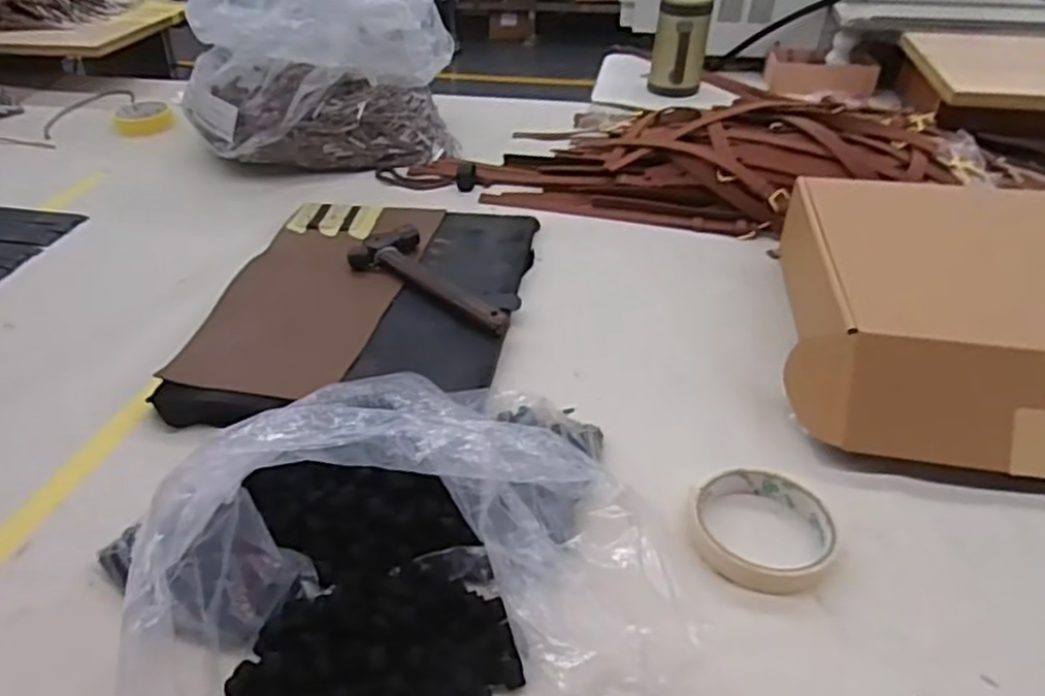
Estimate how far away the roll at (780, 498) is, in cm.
47.0
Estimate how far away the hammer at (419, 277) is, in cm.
69.2
